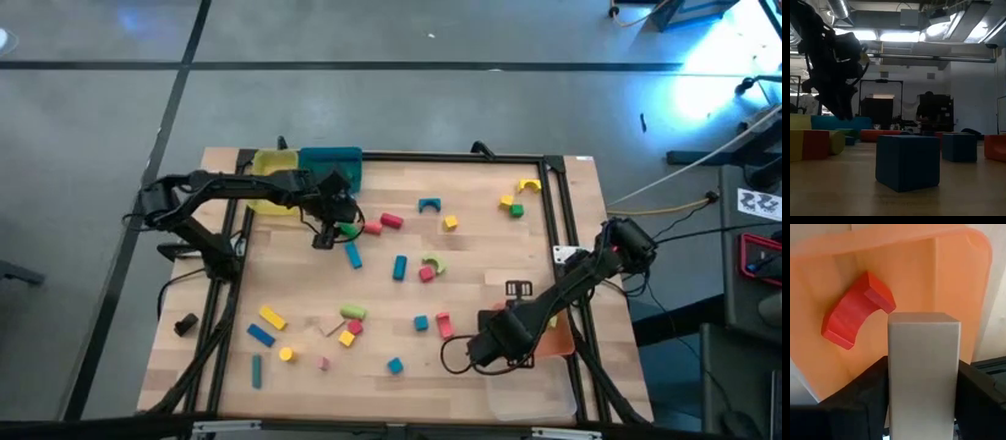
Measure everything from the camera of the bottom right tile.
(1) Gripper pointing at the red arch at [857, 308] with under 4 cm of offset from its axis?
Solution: no
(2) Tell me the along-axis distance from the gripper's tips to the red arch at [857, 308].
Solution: ~6.9 cm
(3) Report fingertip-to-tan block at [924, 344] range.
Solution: ~3.3 cm
